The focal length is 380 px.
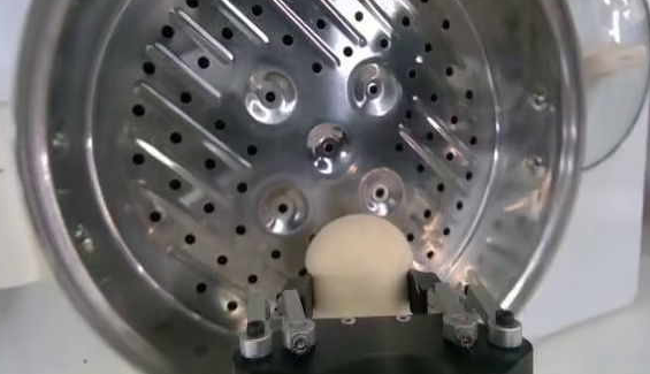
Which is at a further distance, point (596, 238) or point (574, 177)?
point (596, 238)

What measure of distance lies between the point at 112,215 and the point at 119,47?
91 millimetres

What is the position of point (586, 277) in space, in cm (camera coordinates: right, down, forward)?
(40.4, 14.1, 56.0)

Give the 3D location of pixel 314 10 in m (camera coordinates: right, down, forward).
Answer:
(-0.006, -0.110, 0.241)

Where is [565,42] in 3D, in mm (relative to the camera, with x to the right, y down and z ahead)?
(148, -89, 227)

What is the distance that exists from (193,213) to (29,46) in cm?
12.1

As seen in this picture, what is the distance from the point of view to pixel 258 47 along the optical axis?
0.773 ft

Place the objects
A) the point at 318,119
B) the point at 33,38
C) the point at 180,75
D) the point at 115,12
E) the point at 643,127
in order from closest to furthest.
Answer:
the point at 33,38 → the point at 115,12 → the point at 180,75 → the point at 318,119 → the point at 643,127

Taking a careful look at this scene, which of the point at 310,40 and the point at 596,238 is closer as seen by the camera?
the point at 310,40

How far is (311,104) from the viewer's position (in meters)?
0.253

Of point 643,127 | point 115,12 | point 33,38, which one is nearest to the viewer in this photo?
point 33,38

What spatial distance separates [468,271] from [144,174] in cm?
23.4

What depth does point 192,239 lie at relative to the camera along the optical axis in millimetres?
252

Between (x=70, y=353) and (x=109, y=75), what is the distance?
316 millimetres

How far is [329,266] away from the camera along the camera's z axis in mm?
221

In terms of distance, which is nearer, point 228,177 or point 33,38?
point 33,38

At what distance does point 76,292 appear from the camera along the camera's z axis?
6.66 inches

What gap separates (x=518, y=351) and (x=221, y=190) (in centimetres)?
18.7

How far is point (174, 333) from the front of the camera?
0.738ft

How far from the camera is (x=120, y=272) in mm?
211

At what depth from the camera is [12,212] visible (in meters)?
0.179

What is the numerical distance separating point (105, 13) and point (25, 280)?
13.0cm

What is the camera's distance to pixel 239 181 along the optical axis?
0.819 feet
